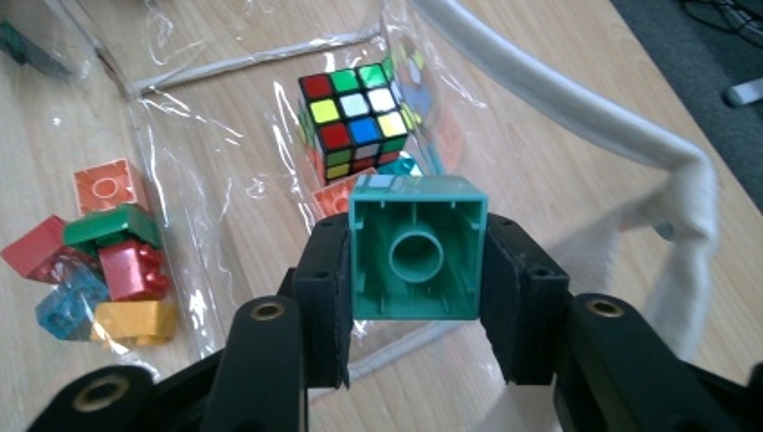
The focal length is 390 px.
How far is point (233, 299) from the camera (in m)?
0.250
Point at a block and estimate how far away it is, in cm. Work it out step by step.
Position in the image: (130, 260)
Edges: (127, 242), (142, 299)
Size in pixels = √((142 - 127)² + (299 - 242)²) = 59 px
Real size ≈ 3.3 cm
Distance from the camera = focal length × real size / size in pixels = 390 × 3.3 / 59 = 21.8 cm
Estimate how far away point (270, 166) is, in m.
0.280
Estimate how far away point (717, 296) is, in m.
0.309
